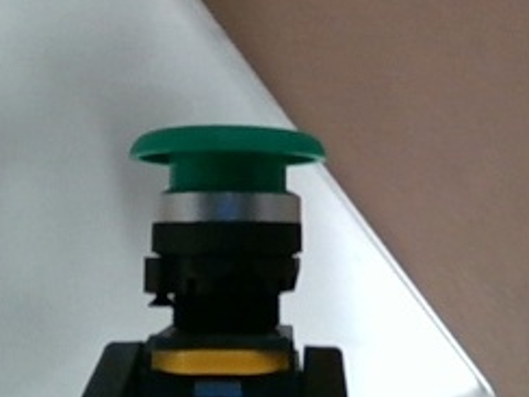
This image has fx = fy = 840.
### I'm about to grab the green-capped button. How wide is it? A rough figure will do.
Around 1 cm.

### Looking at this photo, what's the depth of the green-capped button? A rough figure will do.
Around 16 cm.

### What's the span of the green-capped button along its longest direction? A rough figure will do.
Around 4 cm.

